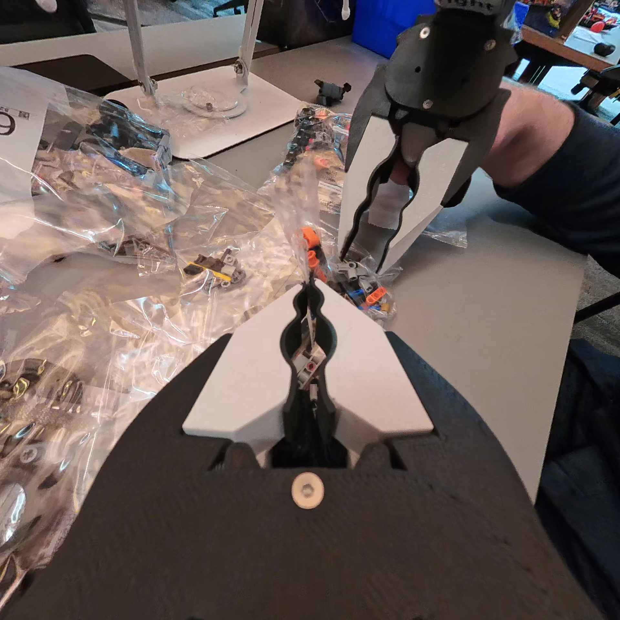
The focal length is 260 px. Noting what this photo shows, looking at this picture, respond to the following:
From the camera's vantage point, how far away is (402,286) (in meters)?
0.244

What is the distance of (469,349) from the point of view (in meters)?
0.220

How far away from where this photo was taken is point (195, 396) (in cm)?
7.2

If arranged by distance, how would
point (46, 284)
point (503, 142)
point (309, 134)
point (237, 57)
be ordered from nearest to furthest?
point (46, 284), point (503, 142), point (309, 134), point (237, 57)

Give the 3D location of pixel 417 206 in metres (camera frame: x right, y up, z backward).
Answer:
(0.077, 0.074, -0.186)

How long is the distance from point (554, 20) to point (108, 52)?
176.4 cm

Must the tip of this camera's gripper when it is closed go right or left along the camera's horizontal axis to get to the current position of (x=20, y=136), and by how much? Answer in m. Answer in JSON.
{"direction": "left", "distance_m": 0.212}

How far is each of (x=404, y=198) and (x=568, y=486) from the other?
0.356m

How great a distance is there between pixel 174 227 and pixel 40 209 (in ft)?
0.286

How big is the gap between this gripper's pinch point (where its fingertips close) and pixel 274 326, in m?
0.060

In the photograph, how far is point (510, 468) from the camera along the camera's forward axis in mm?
56

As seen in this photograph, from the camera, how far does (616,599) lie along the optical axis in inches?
8.67

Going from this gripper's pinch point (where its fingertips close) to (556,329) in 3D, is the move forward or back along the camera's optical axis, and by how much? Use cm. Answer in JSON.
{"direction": "forward", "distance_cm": 9.4}

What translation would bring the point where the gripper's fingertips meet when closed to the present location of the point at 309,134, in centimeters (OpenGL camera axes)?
(-0.1, 19.3, -15.7)

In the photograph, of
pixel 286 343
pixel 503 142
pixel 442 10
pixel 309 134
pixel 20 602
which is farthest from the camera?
pixel 309 134

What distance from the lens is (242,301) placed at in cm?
20.8

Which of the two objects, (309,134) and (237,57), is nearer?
(309,134)

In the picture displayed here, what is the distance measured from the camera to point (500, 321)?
0.788 feet

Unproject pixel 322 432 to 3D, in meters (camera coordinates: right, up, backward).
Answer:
(0.008, -0.079, -0.167)

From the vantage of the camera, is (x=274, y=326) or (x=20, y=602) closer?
(x=20, y=602)

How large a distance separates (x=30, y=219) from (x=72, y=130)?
8.9cm

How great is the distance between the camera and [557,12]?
3.636 feet

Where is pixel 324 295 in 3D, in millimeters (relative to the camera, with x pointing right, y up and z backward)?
(7, 6, -116)

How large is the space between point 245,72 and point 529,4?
167.3 cm

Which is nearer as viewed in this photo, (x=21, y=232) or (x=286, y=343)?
(x=286, y=343)

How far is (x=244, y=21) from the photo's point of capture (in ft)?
1.739

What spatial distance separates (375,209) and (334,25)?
1.800ft
